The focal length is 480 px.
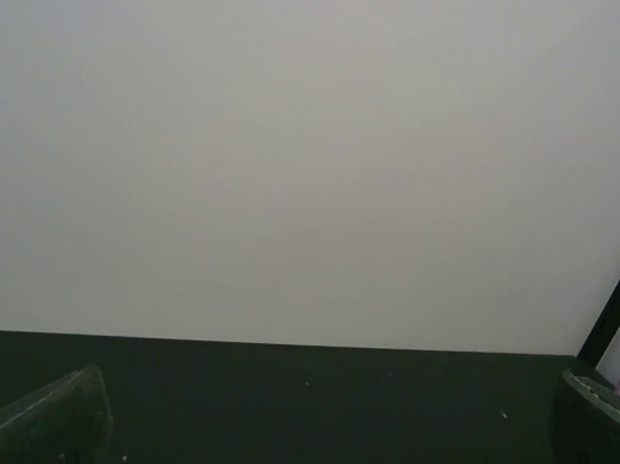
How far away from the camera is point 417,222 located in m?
0.719

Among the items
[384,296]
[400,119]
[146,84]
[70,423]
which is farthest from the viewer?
[384,296]

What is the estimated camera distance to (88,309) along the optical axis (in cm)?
64.8

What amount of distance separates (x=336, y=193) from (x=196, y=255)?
0.208 metres

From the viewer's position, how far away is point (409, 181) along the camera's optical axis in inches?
26.90

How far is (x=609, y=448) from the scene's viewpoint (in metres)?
0.073

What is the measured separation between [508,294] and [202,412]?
0.560m

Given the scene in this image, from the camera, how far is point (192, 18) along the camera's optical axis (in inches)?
20.71

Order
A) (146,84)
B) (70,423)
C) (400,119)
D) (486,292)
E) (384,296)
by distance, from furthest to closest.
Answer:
1. (486,292)
2. (384,296)
3. (400,119)
4. (146,84)
5. (70,423)

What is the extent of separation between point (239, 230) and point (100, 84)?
0.239 metres

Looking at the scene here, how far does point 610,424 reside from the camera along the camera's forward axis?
7.2 cm

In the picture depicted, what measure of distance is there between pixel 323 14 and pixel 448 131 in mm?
236

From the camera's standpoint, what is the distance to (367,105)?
61.9 centimetres

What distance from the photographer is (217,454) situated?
0.503m

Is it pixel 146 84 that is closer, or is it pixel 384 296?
pixel 146 84

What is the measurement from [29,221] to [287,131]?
0.327 m

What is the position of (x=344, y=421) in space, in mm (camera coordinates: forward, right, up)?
(595, 43, -237)

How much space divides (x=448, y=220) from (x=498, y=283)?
0.179 metres

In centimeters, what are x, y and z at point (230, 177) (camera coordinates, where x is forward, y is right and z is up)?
(61.6, -10.0, 6.9)

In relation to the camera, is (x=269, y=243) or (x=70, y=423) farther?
(x=269, y=243)

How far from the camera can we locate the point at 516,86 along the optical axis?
25.97 inches

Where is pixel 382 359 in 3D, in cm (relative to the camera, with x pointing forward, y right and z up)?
(74.1, 11.2, -19.8)

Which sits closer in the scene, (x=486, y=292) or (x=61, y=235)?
(x=61, y=235)
